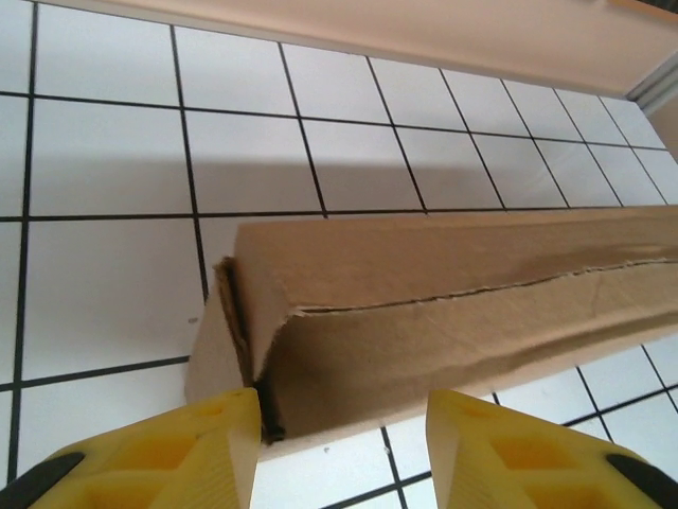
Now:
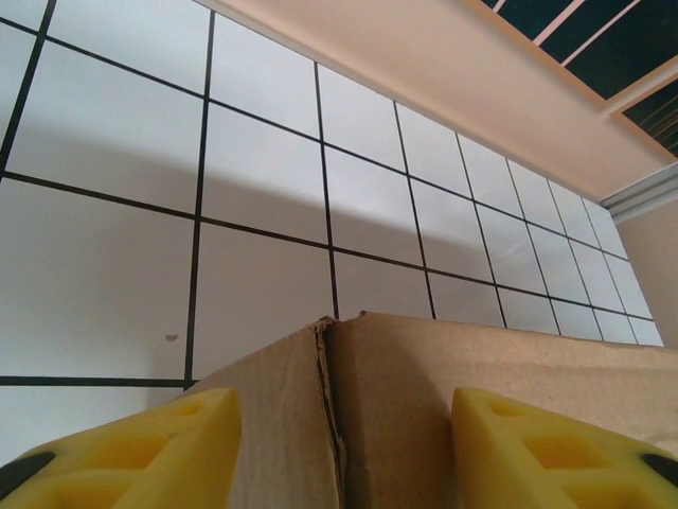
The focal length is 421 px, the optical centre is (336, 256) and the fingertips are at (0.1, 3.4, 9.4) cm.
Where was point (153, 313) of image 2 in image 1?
[172, 303]
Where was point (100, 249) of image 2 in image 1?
[117, 261]
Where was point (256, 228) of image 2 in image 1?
[251, 211]
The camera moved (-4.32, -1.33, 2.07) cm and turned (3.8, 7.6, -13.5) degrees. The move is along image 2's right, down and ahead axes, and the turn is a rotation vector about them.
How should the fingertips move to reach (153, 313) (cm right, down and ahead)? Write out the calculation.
Same point in image 1: (172, 303)
Lens distortion: small
Without the rotation = (172, 303) rotated by (-3.8, -7.6, 13.5) degrees = (92, 286)
Parallax in x = 92 - 153 = -61 px
Pixels from centre = 92 - 336 = -244 px
Depth = (focal length * move right - pixels from centre * move ahead) / parallax = (421 * (-4.32) - (-244) * 2.07) / (-61) = (-1818.72 - (-505.08)) / (-61) = -1313.64 / (-61) = 21.5 cm
Right of the camera = (x - centre x) * depth / focal length = (153 - 336) * 21.5 / 421 = -9.3 cm
Down from the camera = (y - centre y) * depth / focal length = (313 - 256) * 21.5 / 421 = 2.9 cm
Offset = (right, down, depth) - fingertips = (-9.3, 2.9, 21.5) - (0.1, 3.4, 9.4) = (-9.4, -0.5, 12.1) cm
Between the fingers? no
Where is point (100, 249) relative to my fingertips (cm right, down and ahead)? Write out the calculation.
Same point in image 1: (117, 261)
Lens distortion: small
Without the rotation = (117, 261) rotated by (-3.8, -7.6, 13.5) degrees = (43, 228)
Parallax in x = 43 - 100 = -57 px
Pixels from centre = 43 - 336 = -293 px
Depth = (focal length * move right - pixels from centre * move ahead) / parallax = (421 * (-4.32) - (-293) * 2.07) / (-57) = (-1818.72 - (-606.51)) / (-57) = -1212.21 / (-57) = 21.3 cm
Right of the camera ≈ -12.2 cm
Down from the camera ≈ -0.4 cm
Offset = (right, down, depth) - fingertips = (-12.2, -0.4, 21.3) - (0.1, 3.4, 9.4) = (-12.3, -3.8, 11.9) cm
Between the fingers? no
